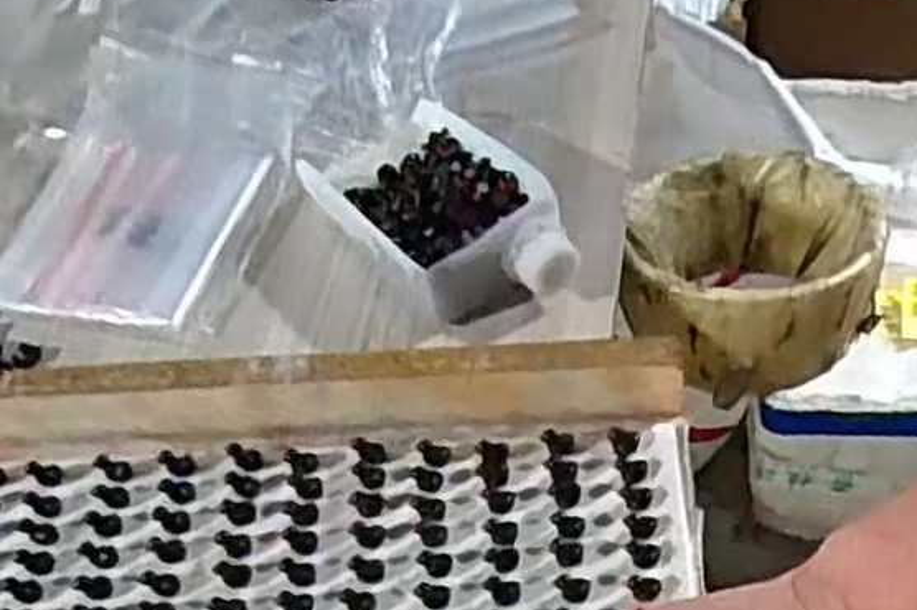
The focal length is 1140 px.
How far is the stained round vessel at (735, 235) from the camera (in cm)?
79.1
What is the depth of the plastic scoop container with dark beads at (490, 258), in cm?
70.6
